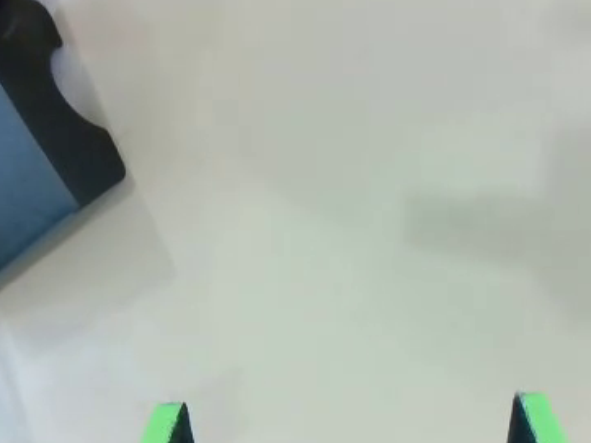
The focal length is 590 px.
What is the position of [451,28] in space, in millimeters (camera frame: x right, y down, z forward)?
(85, -107, 309)

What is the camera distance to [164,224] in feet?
1.345

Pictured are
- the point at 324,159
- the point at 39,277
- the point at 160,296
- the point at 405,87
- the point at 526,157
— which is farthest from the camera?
the point at 39,277

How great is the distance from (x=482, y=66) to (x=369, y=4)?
7.4 centimetres

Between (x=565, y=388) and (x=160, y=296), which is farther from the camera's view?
(x=160, y=296)

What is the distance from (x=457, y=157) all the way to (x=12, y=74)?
0.290m

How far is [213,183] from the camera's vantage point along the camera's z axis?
0.388 metres

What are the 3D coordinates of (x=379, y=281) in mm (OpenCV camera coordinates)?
(50, 36, 351)

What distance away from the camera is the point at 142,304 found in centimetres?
43.1

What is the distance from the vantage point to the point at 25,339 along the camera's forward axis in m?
0.501

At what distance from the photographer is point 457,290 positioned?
332 millimetres

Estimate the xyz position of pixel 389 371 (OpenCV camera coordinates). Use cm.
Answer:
(5.8, 9.4, 35.8)

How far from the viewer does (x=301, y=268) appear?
371mm

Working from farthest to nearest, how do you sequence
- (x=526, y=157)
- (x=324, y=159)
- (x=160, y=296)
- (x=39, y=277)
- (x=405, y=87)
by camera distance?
(x=39, y=277) → (x=160, y=296) → (x=324, y=159) → (x=405, y=87) → (x=526, y=157)

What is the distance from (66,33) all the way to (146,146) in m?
0.120

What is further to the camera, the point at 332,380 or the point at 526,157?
the point at 332,380

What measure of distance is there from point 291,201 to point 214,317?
103 mm

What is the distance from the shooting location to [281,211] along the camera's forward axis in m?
0.370

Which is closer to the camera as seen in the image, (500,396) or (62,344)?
(500,396)

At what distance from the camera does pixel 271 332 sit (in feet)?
1.273

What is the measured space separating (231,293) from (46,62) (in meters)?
0.212

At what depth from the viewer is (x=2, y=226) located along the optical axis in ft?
1.284

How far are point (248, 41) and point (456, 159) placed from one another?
14.8 cm
